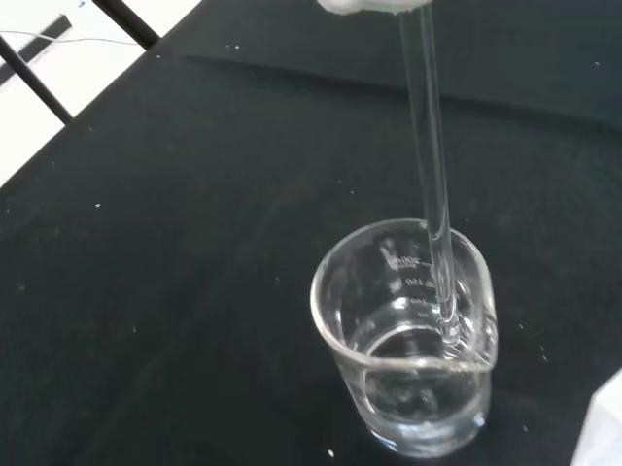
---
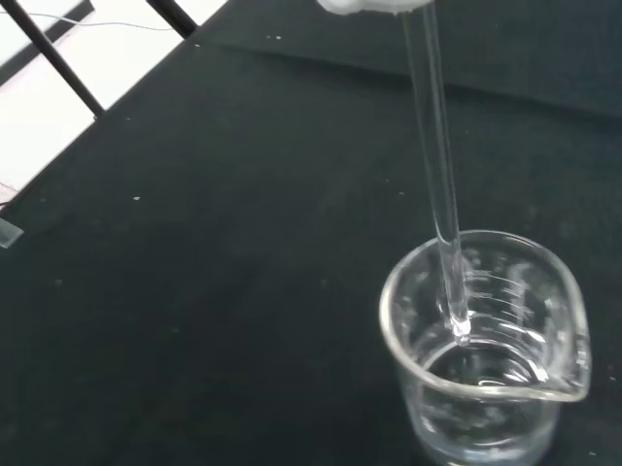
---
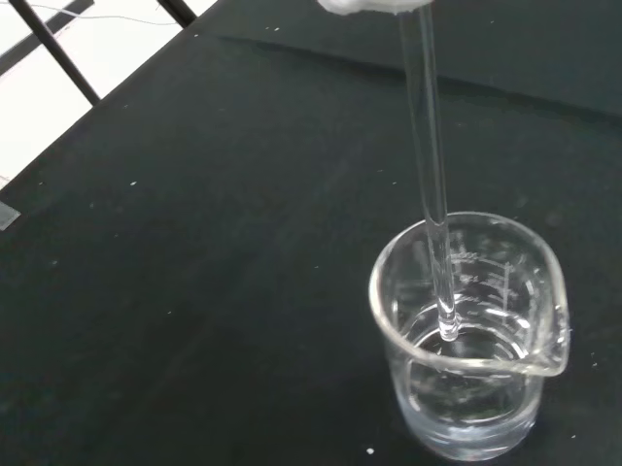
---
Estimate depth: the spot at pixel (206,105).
The camera is 18.8 inches from the spot at pixel (206,105).
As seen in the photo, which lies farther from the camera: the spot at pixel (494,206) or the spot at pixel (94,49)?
The spot at pixel (94,49) is deeper.
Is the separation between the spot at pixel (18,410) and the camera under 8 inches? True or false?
false
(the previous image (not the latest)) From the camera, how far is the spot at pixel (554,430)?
I'd say 10.4 inches.
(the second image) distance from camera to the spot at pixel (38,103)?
76.3 inches, roughly.
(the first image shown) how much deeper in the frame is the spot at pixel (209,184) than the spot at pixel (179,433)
The gap is 4.5 inches.
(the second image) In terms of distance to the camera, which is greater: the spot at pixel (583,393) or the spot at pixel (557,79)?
It's the spot at pixel (557,79).
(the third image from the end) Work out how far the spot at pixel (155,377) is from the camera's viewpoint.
I'd estimate 13.3 inches.
